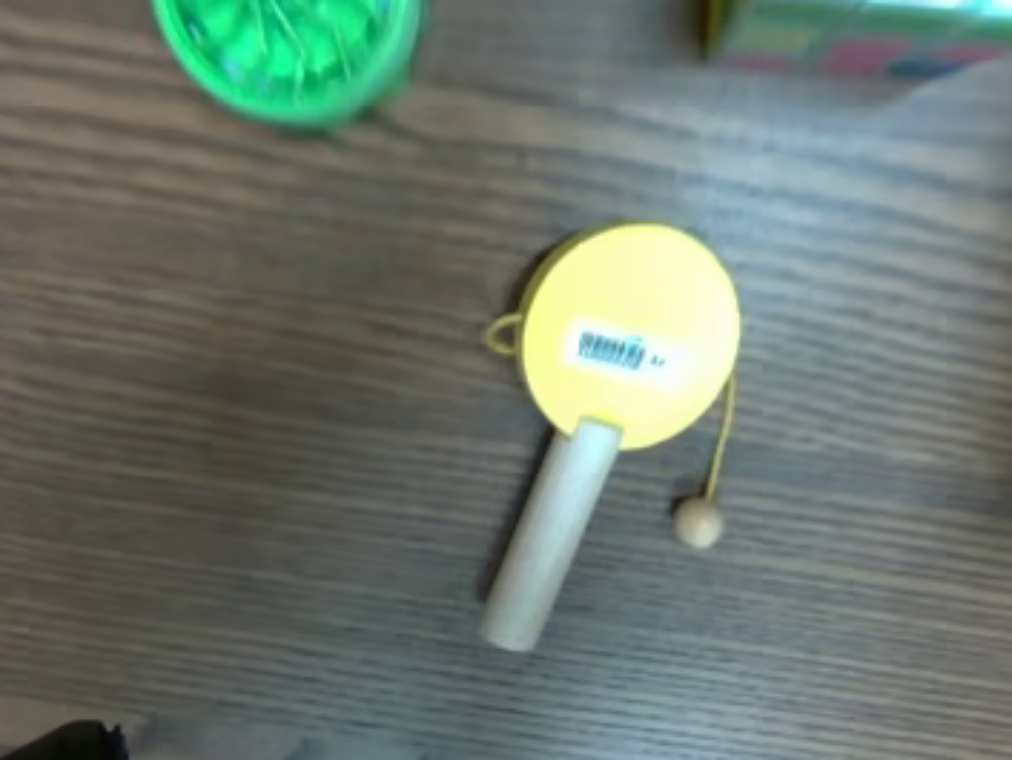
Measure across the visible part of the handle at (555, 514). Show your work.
Real size: about 5.7 cm
Edge pixels: (500, 647), (595, 422)
Size in pixels = sqrt((595 - 500)^2 + (647 - 422)^2) = 244 px
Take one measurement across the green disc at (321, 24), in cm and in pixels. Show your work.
Real size: about 5.0 cm
Edge pixels: (161, 24), (419, 24)
Size in pixels = 419 - 161 = 258 px
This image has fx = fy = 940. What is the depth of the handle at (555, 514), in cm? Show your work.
Depth = focal length * real size / size in pixels = 940 * 5.7 / 244 = 22.0 cm
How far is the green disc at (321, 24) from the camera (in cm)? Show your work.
Depth = focal length * real size / size in pixels = 940 * 5.0 / 258 = 18.2 cm
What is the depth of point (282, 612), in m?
0.229
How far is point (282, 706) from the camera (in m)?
0.234
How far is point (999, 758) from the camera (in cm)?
24.4
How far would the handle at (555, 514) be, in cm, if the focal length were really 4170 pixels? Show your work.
Depth = focal length * real size / size in pixels = 4170 * 5.7 / 244 = 97.4 cm
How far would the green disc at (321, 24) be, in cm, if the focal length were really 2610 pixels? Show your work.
Depth = focal length * real size / size in pixels = 2610 * 5.0 / 258 = 50.6 cm
